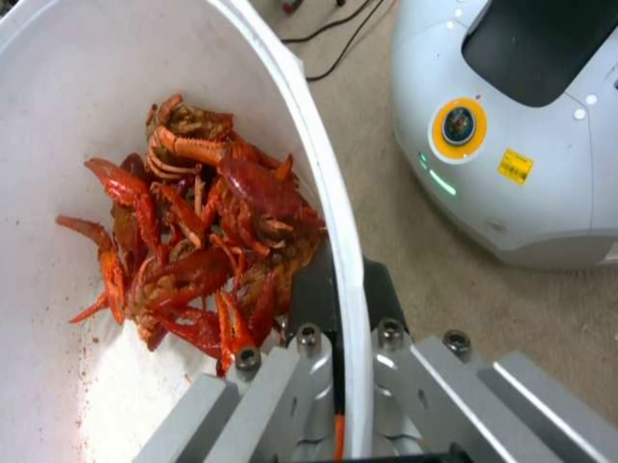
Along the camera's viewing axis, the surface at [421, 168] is 60.3 cm out.
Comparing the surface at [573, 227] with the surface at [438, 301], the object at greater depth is the surface at [438, 301].
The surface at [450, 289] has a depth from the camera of 68.8 cm.
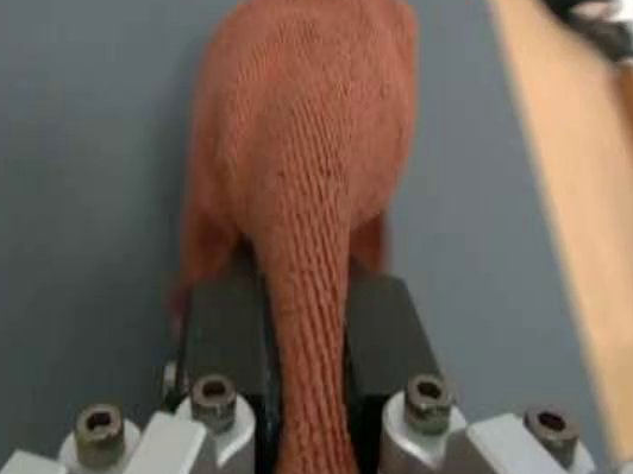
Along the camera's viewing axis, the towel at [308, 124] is 12.8 cm out.
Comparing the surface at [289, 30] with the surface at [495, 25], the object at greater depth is the surface at [495, 25].
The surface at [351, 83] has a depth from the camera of 13.7 cm.
